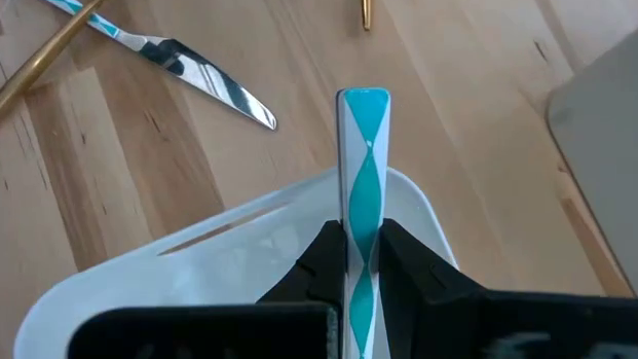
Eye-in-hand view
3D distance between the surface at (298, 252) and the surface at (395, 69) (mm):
120
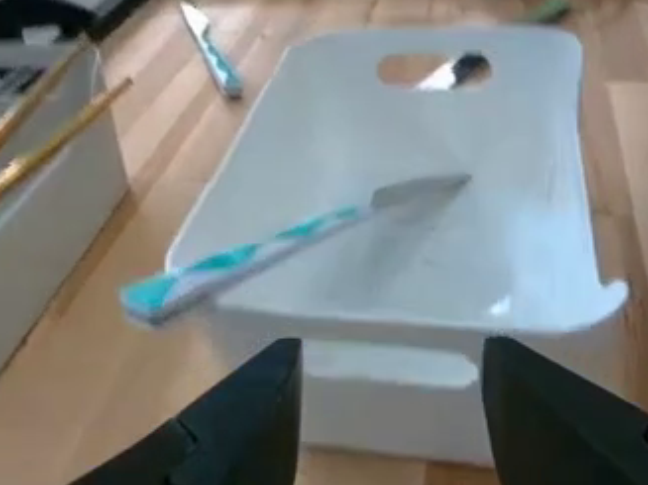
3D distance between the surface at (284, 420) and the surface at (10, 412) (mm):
228
